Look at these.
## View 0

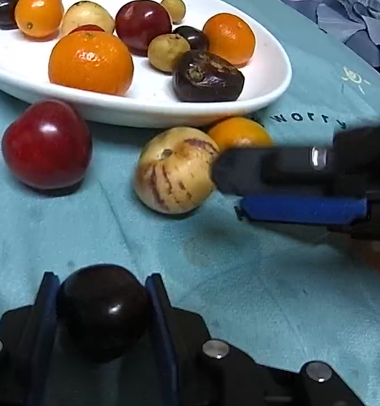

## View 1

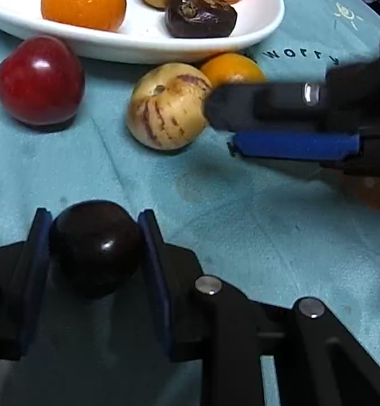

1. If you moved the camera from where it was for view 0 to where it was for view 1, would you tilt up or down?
down
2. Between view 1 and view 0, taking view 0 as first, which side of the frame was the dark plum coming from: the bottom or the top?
the bottom
